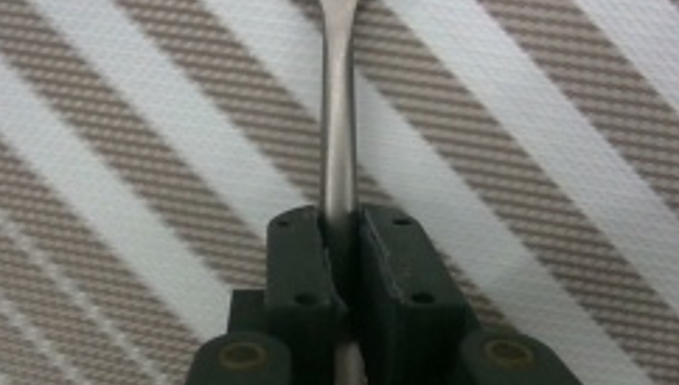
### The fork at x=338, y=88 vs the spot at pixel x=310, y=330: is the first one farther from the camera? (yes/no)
Yes.

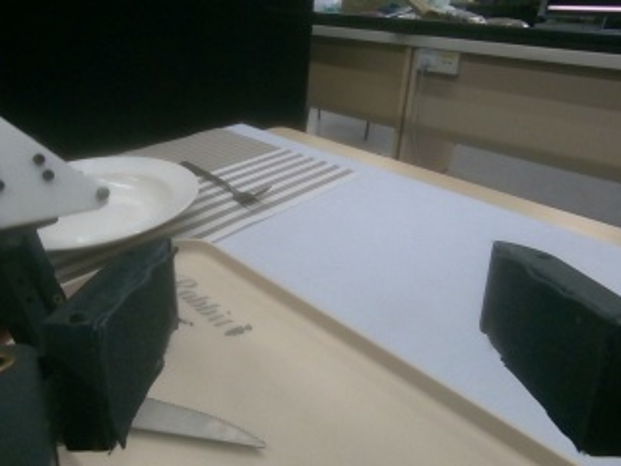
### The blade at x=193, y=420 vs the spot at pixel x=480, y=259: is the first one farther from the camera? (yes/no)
No.

